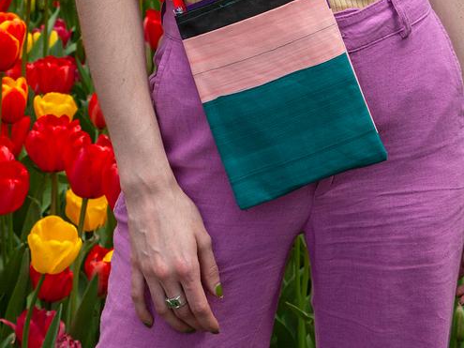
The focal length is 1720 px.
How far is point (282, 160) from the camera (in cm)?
175.8
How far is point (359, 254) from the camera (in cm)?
181.4
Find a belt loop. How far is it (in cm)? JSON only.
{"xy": [401, 16], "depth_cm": 179.5}
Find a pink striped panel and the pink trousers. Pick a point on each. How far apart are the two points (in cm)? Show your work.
Pink striped panel: at (264, 46), depth ~ 174.3 cm
Pink trousers: at (336, 215), depth ~ 179.1 cm
Offset in the image plane ~ 19.0 cm
Depth offset = 179.1 - 174.3 = 4.8 cm
Distance = sqrt(offset in the image plane**2 + depth offset**2) = sqrt(19.0**2 + 4.8**2) = 19.6 cm
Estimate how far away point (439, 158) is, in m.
1.830
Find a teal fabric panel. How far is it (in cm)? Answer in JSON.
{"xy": [293, 131], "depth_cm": 176.3}
